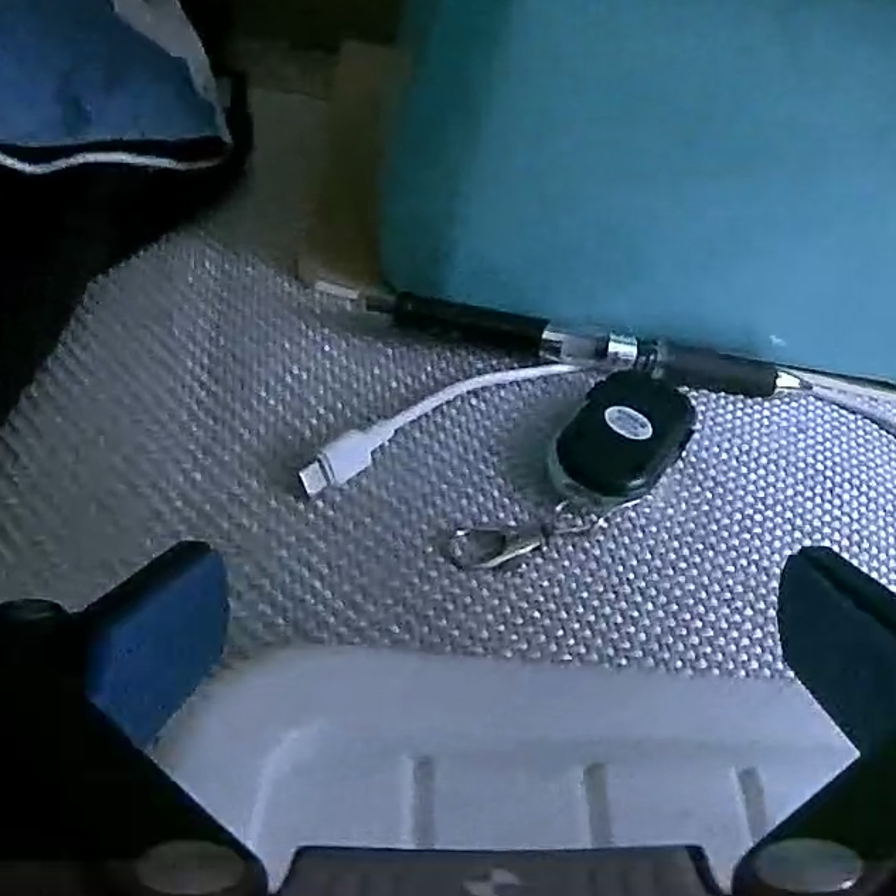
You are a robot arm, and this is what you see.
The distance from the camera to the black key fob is 27.8 centimeters.
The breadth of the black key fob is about 2.8 centimeters.
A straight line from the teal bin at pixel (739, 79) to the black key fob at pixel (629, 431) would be 9.6 centimeters long.
